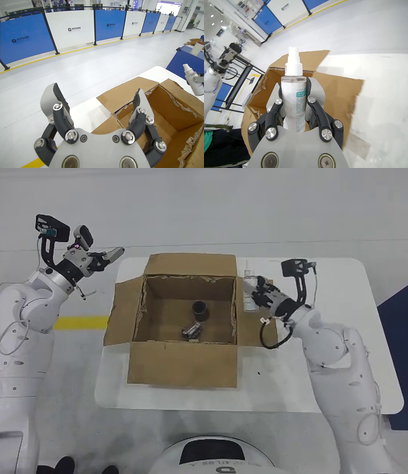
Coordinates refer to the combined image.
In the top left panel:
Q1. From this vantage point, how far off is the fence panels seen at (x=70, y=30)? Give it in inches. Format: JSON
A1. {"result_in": 86.1}

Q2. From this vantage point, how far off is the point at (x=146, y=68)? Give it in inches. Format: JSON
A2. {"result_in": 76.2}

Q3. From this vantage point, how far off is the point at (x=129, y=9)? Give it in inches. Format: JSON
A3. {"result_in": 113.9}

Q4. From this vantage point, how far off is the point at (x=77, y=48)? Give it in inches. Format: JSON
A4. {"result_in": 104.2}

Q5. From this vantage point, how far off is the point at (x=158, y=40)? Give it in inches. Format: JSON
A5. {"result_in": 137.6}

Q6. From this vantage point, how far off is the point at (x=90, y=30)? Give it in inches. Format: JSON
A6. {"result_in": 98.5}

